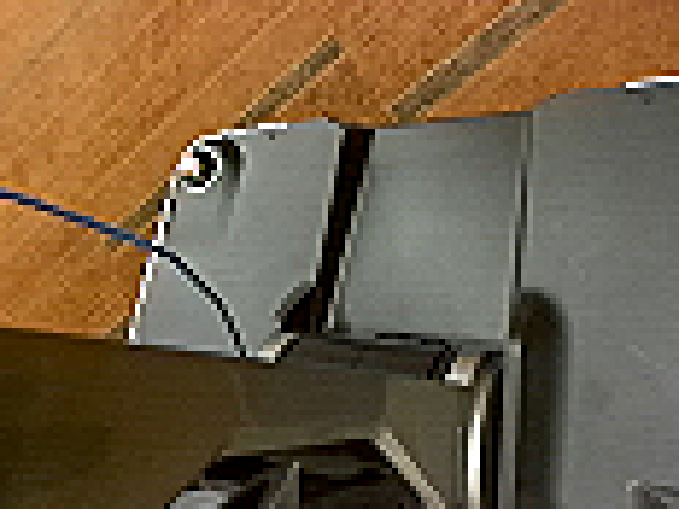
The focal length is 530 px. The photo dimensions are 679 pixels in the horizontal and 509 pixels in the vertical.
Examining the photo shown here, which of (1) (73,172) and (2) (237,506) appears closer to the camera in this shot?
(2) (237,506)

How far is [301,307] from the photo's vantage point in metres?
0.50

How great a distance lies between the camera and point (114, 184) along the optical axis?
1073mm

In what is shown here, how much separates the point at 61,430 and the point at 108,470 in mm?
17

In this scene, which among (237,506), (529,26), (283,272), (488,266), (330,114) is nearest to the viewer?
(237,506)

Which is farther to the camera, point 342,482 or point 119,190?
point 119,190

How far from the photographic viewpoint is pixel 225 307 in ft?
1.78

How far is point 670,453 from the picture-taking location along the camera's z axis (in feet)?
1.13

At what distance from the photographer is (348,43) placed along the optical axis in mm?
889

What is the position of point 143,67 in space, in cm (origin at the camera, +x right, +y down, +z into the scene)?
(-38.8, -37.5, 110.0)

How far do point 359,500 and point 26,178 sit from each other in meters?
1.23

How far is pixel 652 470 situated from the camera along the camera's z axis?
0.34 metres

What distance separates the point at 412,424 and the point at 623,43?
2.133 ft

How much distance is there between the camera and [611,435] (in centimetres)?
35.7

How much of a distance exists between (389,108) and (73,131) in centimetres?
70.8

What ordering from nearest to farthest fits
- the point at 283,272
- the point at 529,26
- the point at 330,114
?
the point at 283,272 < the point at 529,26 < the point at 330,114

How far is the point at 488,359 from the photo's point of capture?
1.132ft

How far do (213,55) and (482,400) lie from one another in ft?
2.95

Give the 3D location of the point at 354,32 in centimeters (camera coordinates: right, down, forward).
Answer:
(2.6, -37.1, 88.7)

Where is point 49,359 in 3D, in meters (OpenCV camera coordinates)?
(-0.068, 0.025, 0.131)

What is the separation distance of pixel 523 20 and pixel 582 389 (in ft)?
1.94

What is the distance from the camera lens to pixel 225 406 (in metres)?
0.17

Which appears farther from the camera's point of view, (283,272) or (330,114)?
(330,114)
